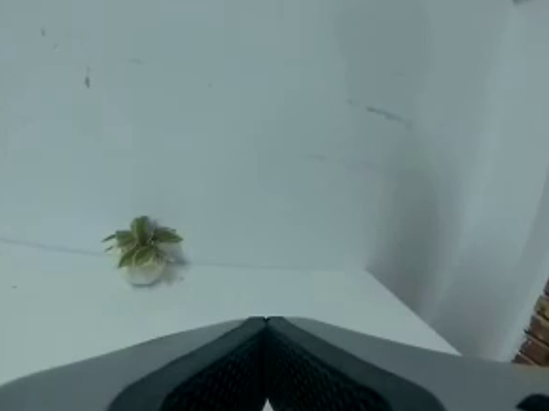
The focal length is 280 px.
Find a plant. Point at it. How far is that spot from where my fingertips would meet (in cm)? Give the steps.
Where the fingertips would meet: at (277, 311), depth ≈ 11.0 cm
Plant: at (142, 245), depth ≈ 33.7 cm
Forward = object depth - fingertip depth = 33.7 - 11.0 = 22.7 cm
Right of the fingertips ≈ -15.1 cm
Down from the fingertips ≈ 2.8 cm
Distance = √(forward² + right² + down²) = √(22.7² + (-15.1)² + 2.8²) = 27.4 cm
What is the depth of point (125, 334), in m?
0.262
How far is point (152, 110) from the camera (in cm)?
36.5
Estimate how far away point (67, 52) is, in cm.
31.4
